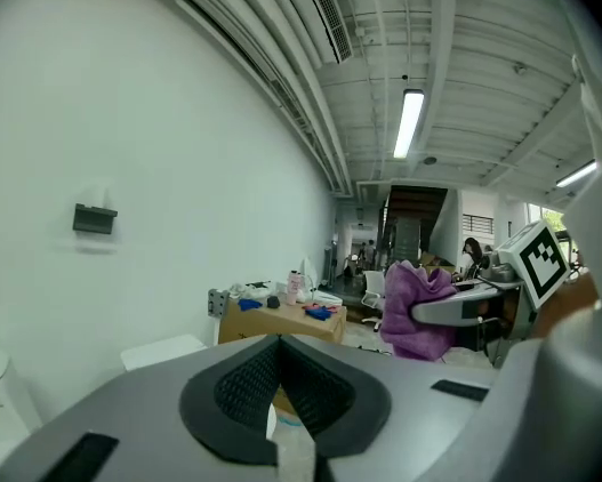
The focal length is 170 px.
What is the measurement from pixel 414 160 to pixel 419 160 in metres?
0.095

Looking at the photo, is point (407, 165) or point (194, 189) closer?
point (194, 189)

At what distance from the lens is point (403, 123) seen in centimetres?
157.7

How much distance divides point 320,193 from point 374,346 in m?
2.535

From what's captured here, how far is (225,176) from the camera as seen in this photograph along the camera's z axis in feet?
3.534

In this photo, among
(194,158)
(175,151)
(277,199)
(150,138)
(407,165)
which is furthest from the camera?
(407,165)

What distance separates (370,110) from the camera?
186.2 centimetres

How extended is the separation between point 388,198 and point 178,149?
4.163 metres

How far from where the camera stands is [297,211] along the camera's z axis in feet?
7.262

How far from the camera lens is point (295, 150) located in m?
2.049

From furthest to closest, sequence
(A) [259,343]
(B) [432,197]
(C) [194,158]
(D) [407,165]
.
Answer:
(B) [432,197] > (D) [407,165] > (C) [194,158] > (A) [259,343]

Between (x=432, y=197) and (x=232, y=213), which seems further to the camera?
(x=432, y=197)

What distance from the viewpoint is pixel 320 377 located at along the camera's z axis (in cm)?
6.6

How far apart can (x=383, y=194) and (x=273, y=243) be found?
3287 millimetres

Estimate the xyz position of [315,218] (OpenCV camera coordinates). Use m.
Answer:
(0.252, -0.376, 2.908)

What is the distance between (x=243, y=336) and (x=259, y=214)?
39.21 inches

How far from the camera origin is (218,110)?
931mm

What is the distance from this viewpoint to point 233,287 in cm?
117.7

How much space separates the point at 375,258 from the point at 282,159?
144.72 inches

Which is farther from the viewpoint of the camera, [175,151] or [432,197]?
[432,197]

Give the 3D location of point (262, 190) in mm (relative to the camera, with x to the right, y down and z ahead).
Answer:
(-339, -457, 1483)

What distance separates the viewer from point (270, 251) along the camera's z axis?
1.680m

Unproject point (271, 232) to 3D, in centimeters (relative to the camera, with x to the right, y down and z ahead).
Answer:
(-29.1, -8.6, 168.1)
